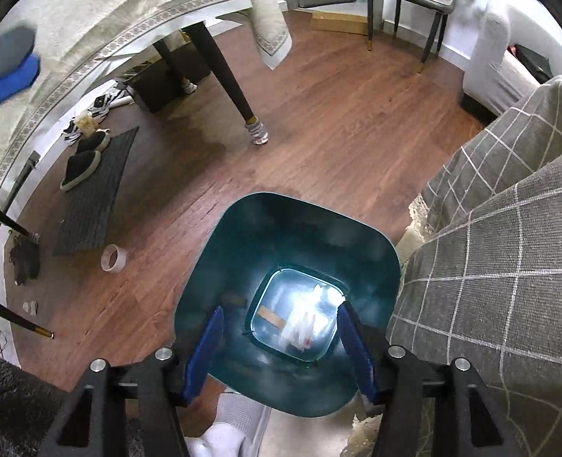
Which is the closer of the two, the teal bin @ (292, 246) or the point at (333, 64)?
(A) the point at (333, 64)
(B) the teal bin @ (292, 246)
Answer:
B
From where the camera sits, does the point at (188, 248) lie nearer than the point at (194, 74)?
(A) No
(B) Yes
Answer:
B
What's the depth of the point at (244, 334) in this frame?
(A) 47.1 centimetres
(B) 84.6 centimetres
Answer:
A
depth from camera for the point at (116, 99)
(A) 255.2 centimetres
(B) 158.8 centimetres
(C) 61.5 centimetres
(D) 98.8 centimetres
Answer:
D
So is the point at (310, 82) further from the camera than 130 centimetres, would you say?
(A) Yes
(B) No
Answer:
B
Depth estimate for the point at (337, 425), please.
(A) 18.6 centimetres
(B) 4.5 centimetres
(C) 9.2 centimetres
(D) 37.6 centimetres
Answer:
D
